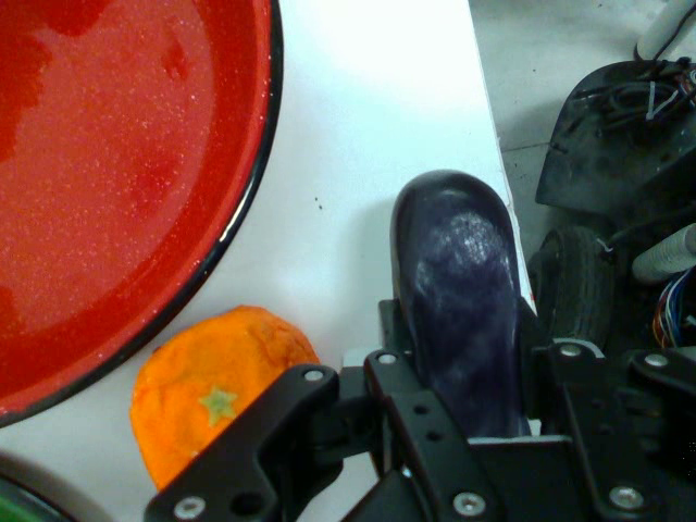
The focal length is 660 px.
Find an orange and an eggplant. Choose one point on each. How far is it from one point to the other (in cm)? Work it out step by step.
Orange: pixel (212, 398), depth ≈ 17.8 cm
Eggplant: pixel (462, 305), depth ≈ 16.8 cm
Difference in the image plane ≈ 7.1 cm
Depth difference = 17.8 - 16.8 = 1.0 cm
Straight-line distance = sqrt(difference in the image plane^2 + depth difference^2) = sqrt(7.1^2 + 1.0^2) = 7.2 cm
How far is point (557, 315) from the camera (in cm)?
60.5
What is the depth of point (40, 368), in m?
0.213
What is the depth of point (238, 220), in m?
0.206
